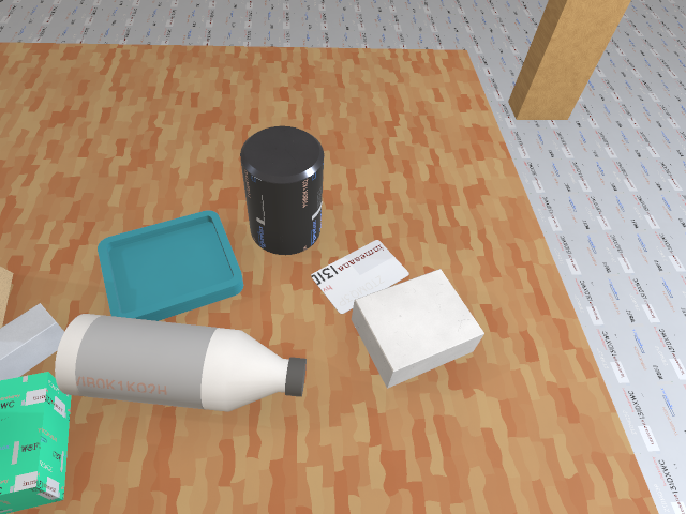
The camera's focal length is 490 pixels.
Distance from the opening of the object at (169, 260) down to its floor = 0.9cm
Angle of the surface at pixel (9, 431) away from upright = 90°
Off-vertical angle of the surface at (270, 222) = 0°
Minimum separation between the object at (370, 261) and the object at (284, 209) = 2.7cm
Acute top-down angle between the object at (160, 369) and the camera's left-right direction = 5°
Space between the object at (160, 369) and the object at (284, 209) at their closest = 10.7cm
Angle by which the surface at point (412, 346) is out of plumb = 90°
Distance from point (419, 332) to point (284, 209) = 16.1cm
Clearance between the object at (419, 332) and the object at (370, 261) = 0.9cm
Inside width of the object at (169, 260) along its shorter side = 8.5cm
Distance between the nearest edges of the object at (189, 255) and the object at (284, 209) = 2.5cm
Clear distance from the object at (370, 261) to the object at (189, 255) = 6.6cm
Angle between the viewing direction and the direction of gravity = 37°
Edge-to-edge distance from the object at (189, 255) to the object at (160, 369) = 1.1cm
